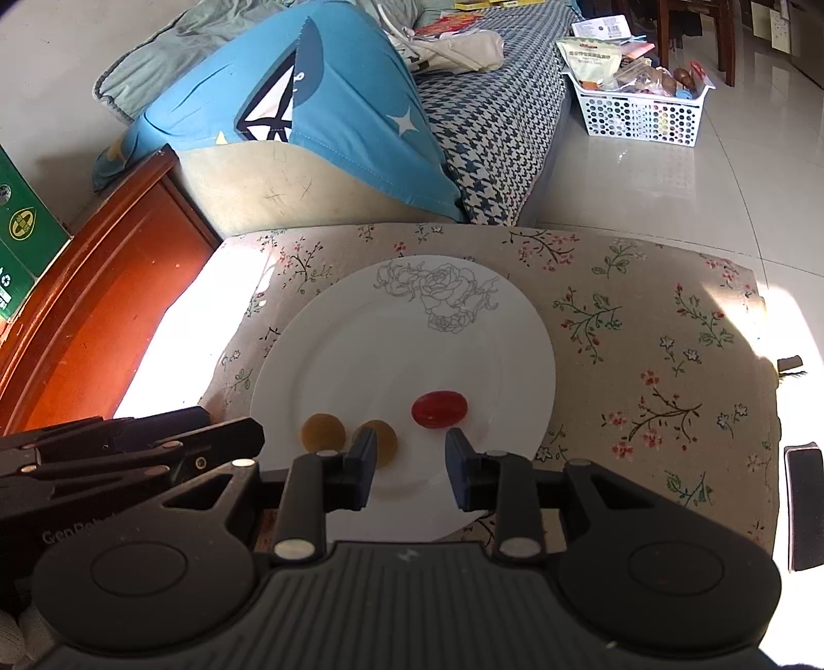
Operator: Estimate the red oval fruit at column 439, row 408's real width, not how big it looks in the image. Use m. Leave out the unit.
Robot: 0.021
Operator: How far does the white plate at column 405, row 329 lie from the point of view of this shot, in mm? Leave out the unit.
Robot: 264
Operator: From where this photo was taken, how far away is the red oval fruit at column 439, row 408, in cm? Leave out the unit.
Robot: 20.4
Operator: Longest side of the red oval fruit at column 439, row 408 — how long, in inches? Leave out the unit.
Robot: 1.2
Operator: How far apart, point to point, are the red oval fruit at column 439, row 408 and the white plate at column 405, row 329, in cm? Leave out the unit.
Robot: 7.7
